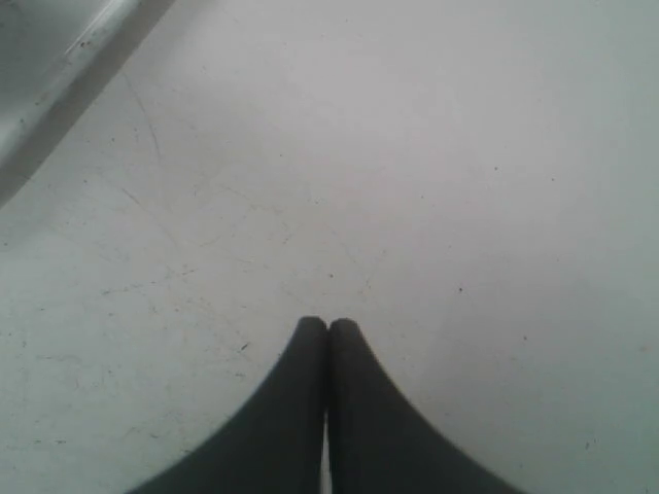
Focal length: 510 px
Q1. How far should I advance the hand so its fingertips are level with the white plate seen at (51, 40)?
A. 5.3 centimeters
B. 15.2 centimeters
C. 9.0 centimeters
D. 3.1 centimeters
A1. B

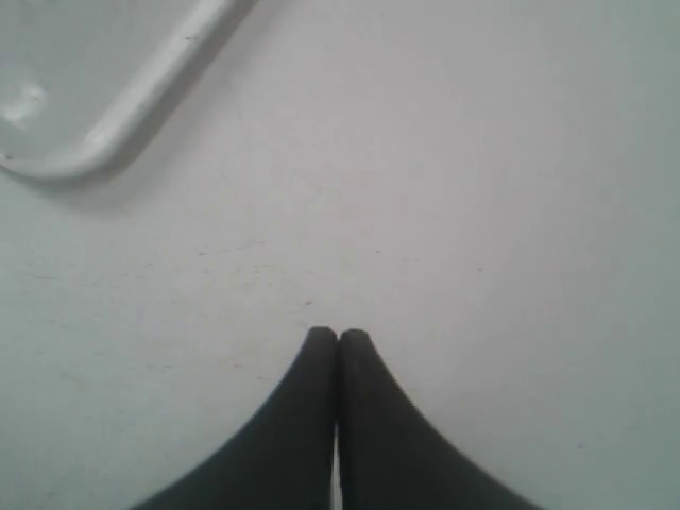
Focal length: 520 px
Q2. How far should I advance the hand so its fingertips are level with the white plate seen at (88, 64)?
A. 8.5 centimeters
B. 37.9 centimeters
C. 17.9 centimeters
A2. C

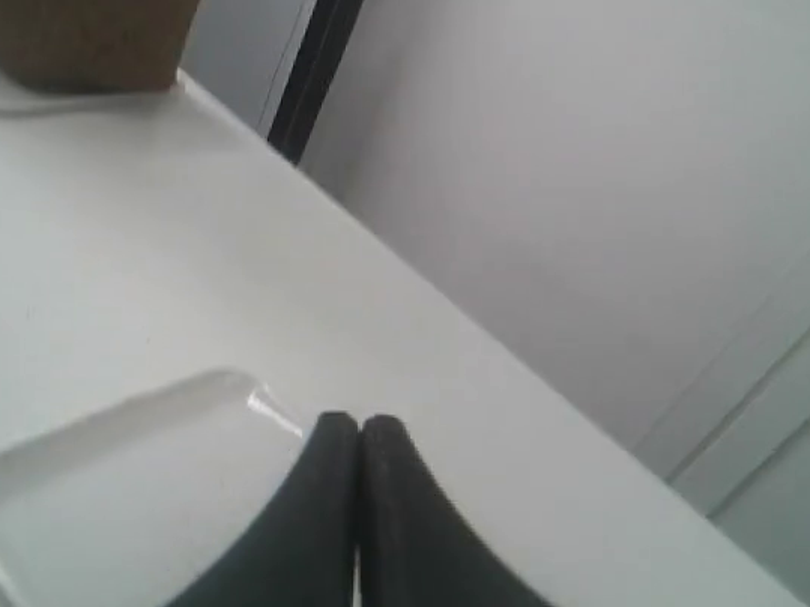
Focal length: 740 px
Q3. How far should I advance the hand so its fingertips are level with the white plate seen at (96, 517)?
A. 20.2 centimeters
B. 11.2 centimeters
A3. A

